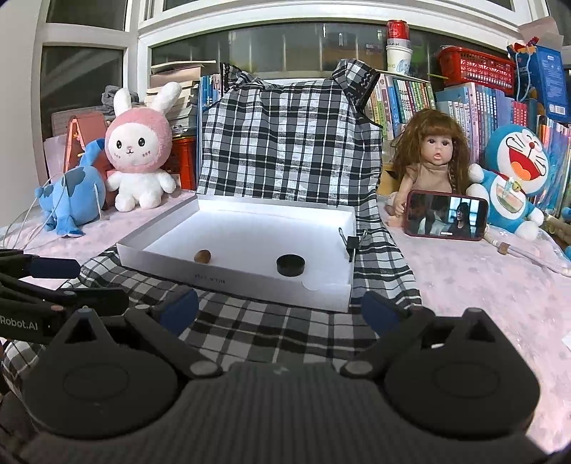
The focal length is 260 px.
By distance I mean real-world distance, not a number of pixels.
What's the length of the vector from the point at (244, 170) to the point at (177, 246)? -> 25.3 cm
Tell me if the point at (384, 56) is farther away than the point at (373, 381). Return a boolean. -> True
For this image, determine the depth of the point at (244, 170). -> 56.9 cm
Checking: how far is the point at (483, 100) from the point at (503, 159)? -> 18.9 cm
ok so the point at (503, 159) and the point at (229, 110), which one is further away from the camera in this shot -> The point at (229, 110)
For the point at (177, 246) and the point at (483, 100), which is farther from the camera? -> The point at (483, 100)
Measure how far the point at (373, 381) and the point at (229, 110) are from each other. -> 60.2 cm
